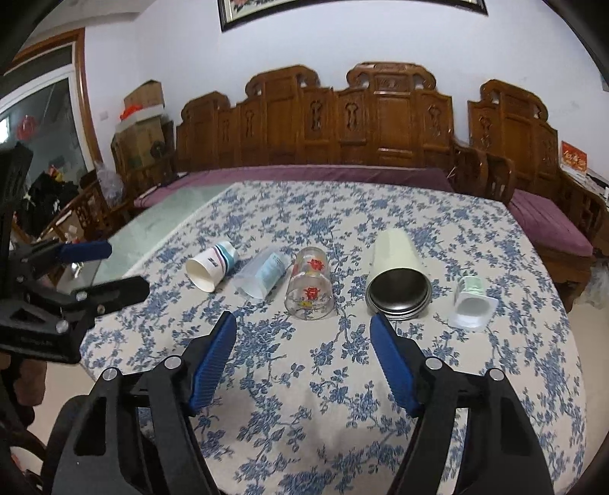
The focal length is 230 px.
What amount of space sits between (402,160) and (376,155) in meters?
0.150

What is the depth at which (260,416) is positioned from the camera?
21.8 centimetres

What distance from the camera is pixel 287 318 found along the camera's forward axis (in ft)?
1.094

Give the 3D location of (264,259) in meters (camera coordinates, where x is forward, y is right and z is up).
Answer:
(0.372, -0.061, -0.005)

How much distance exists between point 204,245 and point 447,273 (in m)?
0.521

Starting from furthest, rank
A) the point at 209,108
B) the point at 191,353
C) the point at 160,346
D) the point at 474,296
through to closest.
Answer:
the point at 209,108 > the point at 160,346 > the point at 474,296 > the point at 191,353

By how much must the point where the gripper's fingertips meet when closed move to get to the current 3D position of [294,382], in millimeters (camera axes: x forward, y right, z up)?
(122, -11, -114)

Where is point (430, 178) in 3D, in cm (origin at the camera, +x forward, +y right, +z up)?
(100.1, 63.6, 38.8)

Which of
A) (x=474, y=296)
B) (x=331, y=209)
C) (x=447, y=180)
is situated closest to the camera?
(x=474, y=296)

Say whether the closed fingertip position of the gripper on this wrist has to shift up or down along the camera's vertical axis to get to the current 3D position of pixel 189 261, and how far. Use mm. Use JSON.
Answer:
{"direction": "up", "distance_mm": 29}

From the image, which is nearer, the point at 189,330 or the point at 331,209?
the point at 189,330

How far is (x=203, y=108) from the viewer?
57.82 inches

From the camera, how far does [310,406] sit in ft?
0.736

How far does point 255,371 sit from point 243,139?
1591 mm

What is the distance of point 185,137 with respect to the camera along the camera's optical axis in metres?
1.641

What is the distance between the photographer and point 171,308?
0.370 meters

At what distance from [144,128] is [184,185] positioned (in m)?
0.785

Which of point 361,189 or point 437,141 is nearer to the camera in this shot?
point 361,189

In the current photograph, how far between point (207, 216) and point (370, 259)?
0.494 meters

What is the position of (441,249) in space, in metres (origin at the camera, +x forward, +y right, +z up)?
(0.412, 0.277, 0.015)

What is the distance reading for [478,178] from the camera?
2.009ft

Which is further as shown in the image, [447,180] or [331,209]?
[447,180]

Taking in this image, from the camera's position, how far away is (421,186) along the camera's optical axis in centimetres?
95.3

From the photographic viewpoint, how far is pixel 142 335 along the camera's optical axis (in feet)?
1.051

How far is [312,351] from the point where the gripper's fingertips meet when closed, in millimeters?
178

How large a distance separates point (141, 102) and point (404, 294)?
236.3 centimetres

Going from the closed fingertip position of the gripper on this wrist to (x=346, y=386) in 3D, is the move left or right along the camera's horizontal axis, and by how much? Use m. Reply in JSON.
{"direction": "right", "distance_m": 0.050}
